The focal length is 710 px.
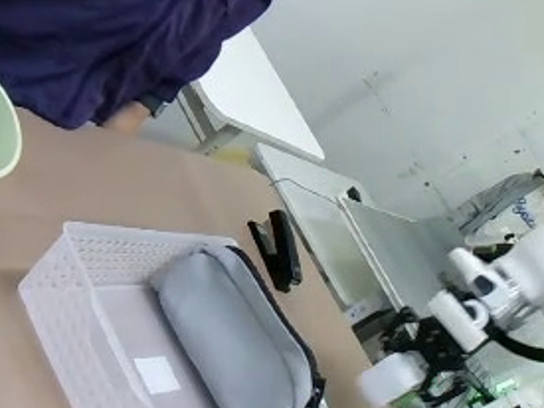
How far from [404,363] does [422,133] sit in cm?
236.2

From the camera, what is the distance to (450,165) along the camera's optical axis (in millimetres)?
3021

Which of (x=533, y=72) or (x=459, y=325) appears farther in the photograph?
(x=533, y=72)

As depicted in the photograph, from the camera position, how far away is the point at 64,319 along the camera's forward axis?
520 millimetres

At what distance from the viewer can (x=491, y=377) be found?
220.1 cm

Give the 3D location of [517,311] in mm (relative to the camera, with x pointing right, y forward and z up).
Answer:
(301, 834, -129)

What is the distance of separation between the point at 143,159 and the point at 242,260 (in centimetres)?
24.1

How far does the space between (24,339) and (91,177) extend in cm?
26.5

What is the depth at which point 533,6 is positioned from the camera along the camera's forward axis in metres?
2.997

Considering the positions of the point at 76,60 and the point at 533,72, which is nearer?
the point at 76,60

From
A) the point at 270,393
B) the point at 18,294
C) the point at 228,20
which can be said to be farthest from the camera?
the point at 228,20

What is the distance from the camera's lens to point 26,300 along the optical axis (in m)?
0.544

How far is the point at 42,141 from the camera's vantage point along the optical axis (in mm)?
714

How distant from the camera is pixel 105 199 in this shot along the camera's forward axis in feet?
2.473

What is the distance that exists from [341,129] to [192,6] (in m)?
2.495

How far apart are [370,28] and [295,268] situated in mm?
1978

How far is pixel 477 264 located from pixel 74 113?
19.59 inches

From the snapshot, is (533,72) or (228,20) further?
(533,72)

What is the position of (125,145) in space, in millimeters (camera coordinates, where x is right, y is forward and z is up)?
(-181, 871, 75)

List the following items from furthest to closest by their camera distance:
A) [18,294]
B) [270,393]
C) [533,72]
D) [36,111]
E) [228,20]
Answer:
[533,72] → [228,20] → [36,111] → [270,393] → [18,294]

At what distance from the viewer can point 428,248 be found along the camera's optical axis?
2405mm

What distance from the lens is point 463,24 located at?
3093mm

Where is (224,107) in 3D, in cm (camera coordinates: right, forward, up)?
(-8.8, 127.9, 17.3)
